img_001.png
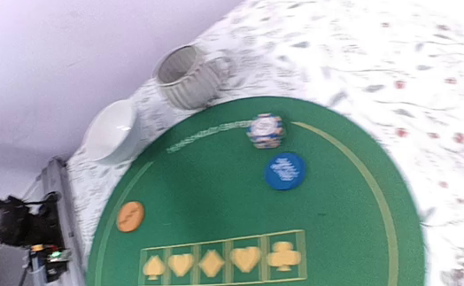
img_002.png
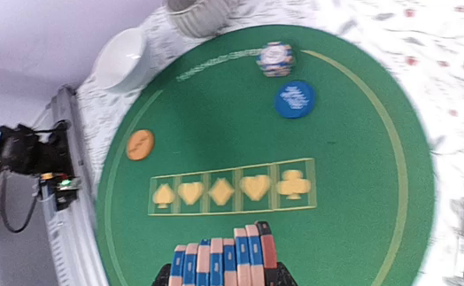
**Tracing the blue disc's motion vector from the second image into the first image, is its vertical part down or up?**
down

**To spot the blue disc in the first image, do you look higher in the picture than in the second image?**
no

